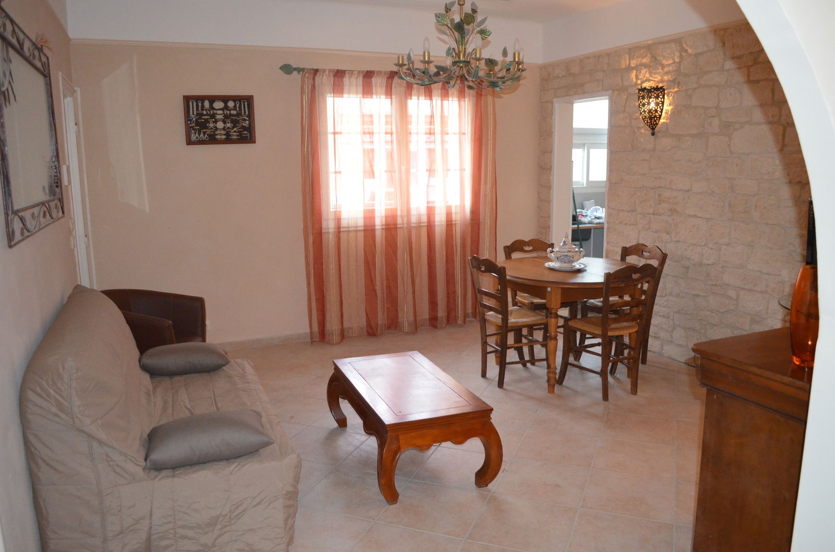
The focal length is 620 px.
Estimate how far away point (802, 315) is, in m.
1.692
